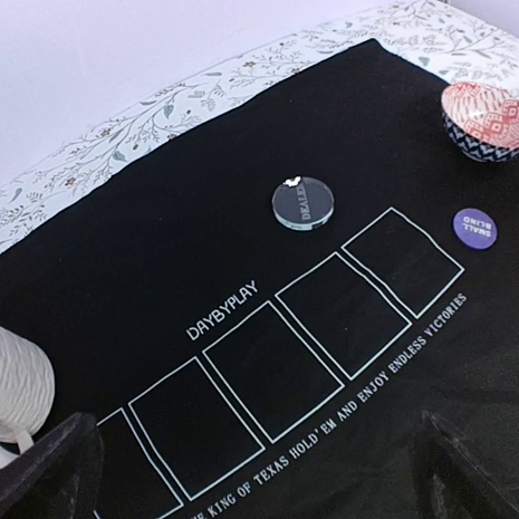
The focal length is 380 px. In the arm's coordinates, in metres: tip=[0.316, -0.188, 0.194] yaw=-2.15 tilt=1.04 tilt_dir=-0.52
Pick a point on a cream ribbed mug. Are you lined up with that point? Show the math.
Cream ribbed mug: pixel (8, 393)
Going straight down, the gripper lands at: (282, 459)
Gap right in the image ≈ -0.204 m
Gap up in the image ≈ 0.028 m
Image right, in the arm's axes = (cos(yaw), sin(yaw)) = (cos(-2.15), sin(-2.15)) = (-0.547, -0.837)
Image up, in the arm's axes = (-sin(yaw), cos(yaw)) = (0.837, -0.547)
Move = gap right × image right + gap up × image up = -0.204 × (-0.547, -0.837) + 0.028 × (0.837, -0.547) = (0.135, 0.155) m
Target = tip + move = (0.316, -0.188) + (0.135, 0.155) = (0.451, -0.033) m
Length of the move = √(0.135² + 0.155²) = 0.206 m
Lined up (within 0.02 m)? 0.206 ≥ 0.02, so no
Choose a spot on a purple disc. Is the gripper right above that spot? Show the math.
Purple disc: pixel (474, 228)
Going straight down, the gripper lands at: (282, 459)
Gap right in the image ≈ 0.196 m
Gap up in the image ≈ 0.188 m
Image right, in the arm's axes = (cos(yaw), sin(yaw)) = (cos(-2.15), sin(-2.15)) = (-0.547, -0.837)
Image up, in the arm's axes = (-sin(yaw), cos(yaw)) = (0.837, -0.547)
Move = gap right × image right + gap up × image up = 0.196 × (-0.547, -0.837) + 0.188 × (0.837, -0.547) = (0.050, -0.267) m
Target = tip + move = (0.316, -0.188) + (0.050, -0.267) = (0.366, -0.455) m
Length of the move = √(0.050² + (-0.267)²) = 0.272 m
Lined up (within 0.02 m)? 0.272 ≥ 0.02, so no
